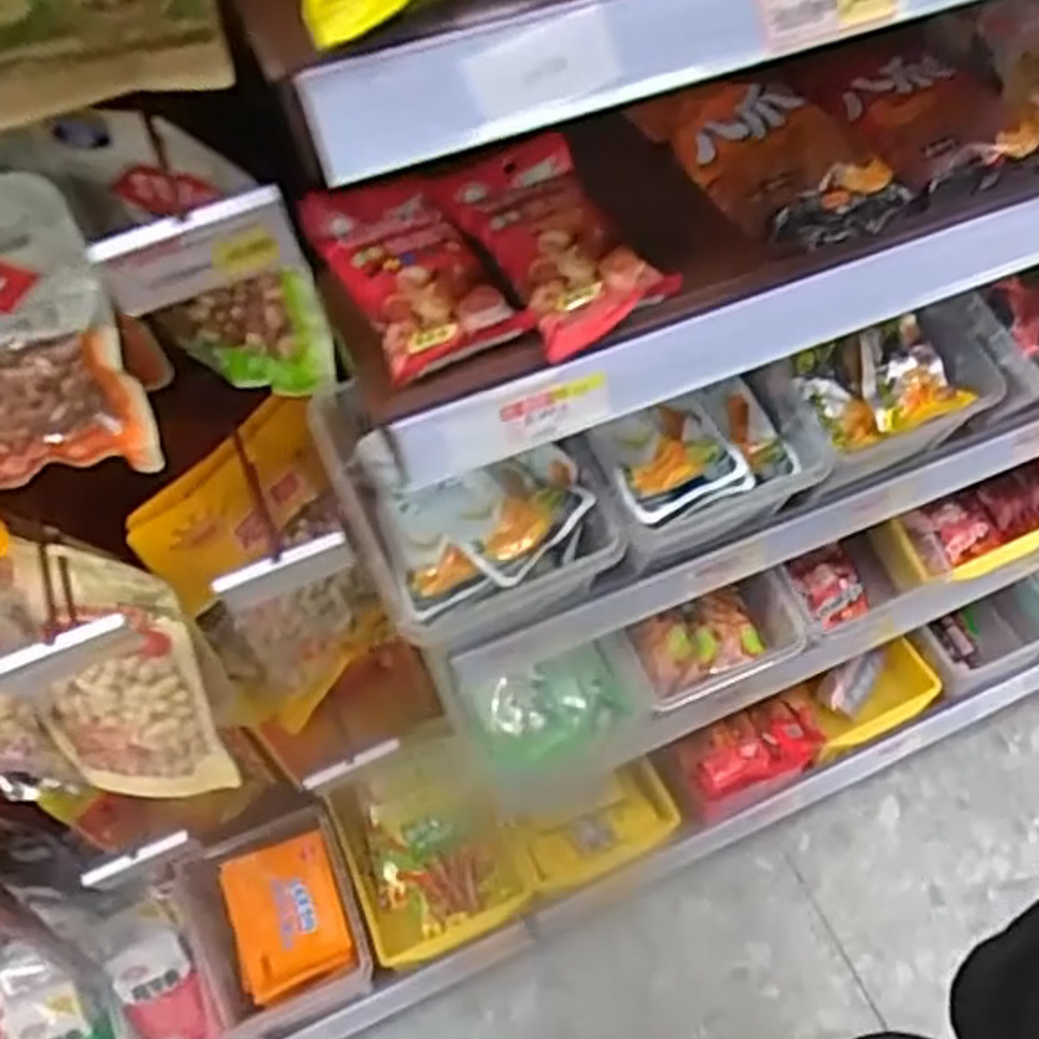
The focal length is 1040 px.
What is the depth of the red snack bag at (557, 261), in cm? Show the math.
Edge pixels: (496, 152), (618, 328)
Physical size ≈ 12.8 cm
Apparent size = sqrt((618 - 496)^2 + (328 - 152)^2) = 214 px
Distance from the camera = focal length * physical size / apparent size = 1040 * 12.8 / 214 = 62.2 cm
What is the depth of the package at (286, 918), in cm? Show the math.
Edge pixels: (264, 844), (306, 988)
Physical size ≈ 15.8 cm
Apparent size = sqrt((306 - 264)^2 + (988 - 844)^2) = 150 px
Distance from the camera = focal length * physical size / apparent size = 1040 * 15.8 / 150 = 109.5 cm
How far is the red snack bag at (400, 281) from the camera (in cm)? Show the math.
Edge pixels: (361, 187), (466, 360)
Physical size ≈ 11.8 cm
Apparent size = sqrt((466 - 361)^2 + (360 - 187)^2) = 202 px
Distance from the camera = focal length * physical size / apparent size = 1040 * 11.8 / 202 = 60.8 cm
